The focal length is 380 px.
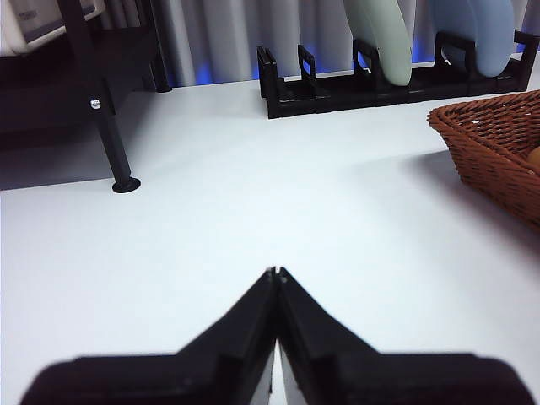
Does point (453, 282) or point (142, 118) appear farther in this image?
point (142, 118)

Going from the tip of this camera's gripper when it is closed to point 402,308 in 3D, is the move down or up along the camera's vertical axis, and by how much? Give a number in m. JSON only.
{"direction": "down", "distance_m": 0.043}

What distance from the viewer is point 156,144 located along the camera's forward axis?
1.656ft

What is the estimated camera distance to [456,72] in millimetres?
628

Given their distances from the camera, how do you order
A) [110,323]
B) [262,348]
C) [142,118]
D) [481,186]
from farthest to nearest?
[142,118] > [481,186] > [110,323] > [262,348]

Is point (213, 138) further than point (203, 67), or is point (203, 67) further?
point (203, 67)

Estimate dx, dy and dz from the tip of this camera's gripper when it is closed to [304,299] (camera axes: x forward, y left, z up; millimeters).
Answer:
(-29, -8, 1)

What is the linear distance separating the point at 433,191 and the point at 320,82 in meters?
0.33

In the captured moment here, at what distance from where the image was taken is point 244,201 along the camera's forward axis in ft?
1.23

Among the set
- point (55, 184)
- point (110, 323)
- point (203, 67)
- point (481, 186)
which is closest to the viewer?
point (110, 323)

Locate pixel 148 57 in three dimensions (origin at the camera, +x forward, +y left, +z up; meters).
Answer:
(0.579, 0.193, 0.219)

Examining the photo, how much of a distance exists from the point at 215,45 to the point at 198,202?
1.516ft

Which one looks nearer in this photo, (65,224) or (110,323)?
(110,323)

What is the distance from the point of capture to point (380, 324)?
9.65 inches

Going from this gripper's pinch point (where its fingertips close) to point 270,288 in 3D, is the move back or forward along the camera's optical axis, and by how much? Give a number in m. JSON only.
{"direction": "back", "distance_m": 0.022}

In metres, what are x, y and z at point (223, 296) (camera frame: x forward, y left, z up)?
(0.272, 0.038, -0.066)

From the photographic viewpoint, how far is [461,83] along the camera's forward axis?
585 millimetres

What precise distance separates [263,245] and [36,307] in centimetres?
17.0

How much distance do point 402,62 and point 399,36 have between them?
38 mm

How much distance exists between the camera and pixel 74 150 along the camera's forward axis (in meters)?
0.50

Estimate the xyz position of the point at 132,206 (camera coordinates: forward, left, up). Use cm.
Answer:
(37.9, 14.2, -0.3)

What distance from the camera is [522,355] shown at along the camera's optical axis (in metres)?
0.22

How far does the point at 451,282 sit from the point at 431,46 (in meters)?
0.67

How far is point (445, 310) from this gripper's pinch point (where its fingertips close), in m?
0.17

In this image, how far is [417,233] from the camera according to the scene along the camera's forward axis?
32.0cm

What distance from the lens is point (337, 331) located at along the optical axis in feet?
0.28

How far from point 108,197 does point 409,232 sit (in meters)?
0.30
